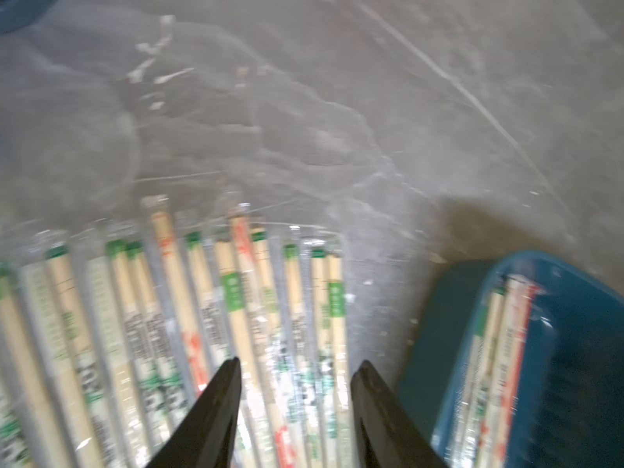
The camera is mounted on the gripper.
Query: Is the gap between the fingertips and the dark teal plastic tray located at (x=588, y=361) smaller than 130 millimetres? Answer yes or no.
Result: No
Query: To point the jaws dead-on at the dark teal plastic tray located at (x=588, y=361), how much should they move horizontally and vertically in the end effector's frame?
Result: Right: 274 millimetres, then down: 124 millimetres
